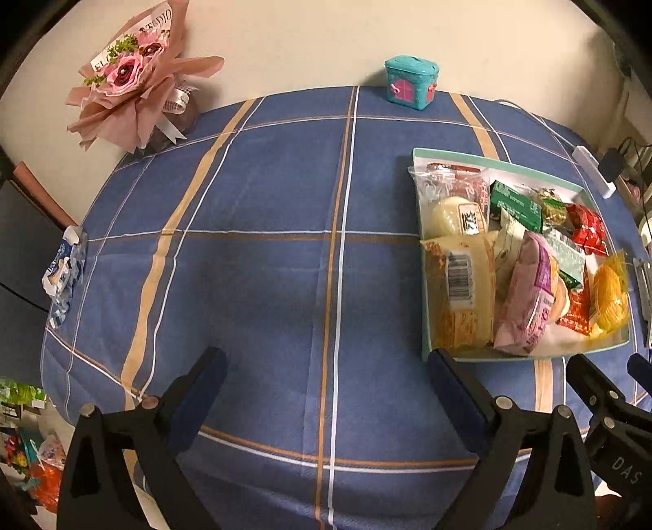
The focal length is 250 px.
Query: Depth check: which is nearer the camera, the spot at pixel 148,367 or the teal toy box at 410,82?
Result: the spot at pixel 148,367
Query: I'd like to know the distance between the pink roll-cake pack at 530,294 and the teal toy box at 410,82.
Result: 36.8 cm
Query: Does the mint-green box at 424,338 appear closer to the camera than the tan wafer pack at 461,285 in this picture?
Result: no
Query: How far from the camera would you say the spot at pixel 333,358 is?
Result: 20.2 cm
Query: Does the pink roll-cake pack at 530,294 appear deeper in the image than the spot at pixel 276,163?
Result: no
